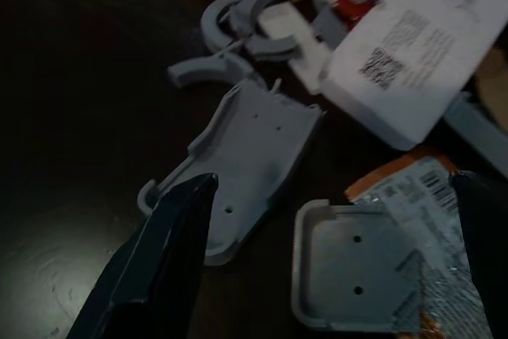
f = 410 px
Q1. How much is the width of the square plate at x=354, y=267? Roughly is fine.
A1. 0.05 m

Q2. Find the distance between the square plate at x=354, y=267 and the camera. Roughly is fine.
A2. 0.15 m

